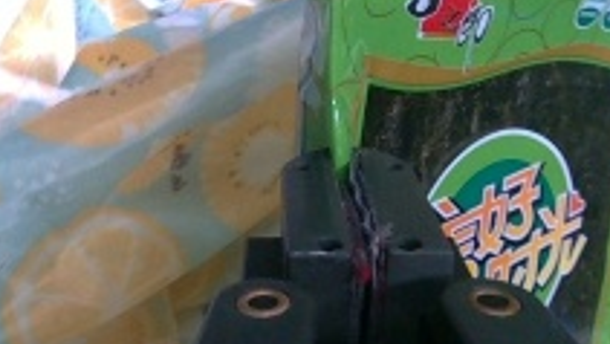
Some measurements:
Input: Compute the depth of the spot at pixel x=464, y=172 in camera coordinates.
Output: 145 millimeters
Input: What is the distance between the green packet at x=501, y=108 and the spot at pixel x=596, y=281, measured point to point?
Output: 68 millimeters
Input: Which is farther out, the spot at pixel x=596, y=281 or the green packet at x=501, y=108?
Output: the spot at pixel x=596, y=281
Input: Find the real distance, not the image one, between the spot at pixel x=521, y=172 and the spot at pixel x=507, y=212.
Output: 11 millimeters
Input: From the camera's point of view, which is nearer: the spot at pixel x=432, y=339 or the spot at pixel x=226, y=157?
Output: the spot at pixel x=432, y=339
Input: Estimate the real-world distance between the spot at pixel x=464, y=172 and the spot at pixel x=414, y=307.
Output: 69 millimeters
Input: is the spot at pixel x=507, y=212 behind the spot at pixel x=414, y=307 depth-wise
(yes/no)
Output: yes
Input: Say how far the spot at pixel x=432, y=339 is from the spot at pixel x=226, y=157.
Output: 108 millimeters
